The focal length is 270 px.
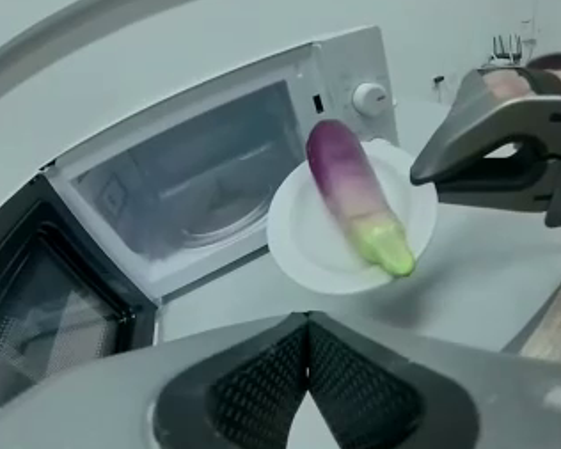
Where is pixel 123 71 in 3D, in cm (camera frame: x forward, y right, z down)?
(104.2, -75.2, -68.0)

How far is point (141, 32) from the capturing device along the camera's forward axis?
0.977m

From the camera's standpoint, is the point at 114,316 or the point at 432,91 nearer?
the point at 114,316

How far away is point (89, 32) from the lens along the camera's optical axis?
89.3 cm

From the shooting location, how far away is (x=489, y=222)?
29.8 cm

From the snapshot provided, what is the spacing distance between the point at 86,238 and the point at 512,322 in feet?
1.524

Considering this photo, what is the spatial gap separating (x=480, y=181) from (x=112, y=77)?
56.40 inches

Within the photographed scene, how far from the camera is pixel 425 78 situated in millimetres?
1627

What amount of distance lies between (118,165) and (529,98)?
583 mm

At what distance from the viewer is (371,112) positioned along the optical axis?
0.939ft

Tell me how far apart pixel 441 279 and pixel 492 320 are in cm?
7.3

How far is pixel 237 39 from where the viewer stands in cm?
113.8

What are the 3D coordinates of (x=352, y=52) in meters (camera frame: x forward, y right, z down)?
(0.252, 0.078, -0.191)

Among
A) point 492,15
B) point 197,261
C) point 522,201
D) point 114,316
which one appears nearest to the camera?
point 522,201

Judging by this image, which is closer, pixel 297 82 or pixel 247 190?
pixel 297 82

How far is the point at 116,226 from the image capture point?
1.308 feet

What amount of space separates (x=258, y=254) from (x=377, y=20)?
1683 millimetres

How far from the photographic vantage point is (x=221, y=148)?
55.9cm

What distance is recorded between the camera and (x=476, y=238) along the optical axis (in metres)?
0.292

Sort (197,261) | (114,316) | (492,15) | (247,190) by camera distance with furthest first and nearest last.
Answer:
(492,15), (247,190), (197,261), (114,316)

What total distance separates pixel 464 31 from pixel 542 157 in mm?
2432

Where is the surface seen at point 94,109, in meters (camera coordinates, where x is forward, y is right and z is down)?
(1.079, -0.897, -0.514)

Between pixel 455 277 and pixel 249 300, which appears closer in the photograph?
pixel 455 277
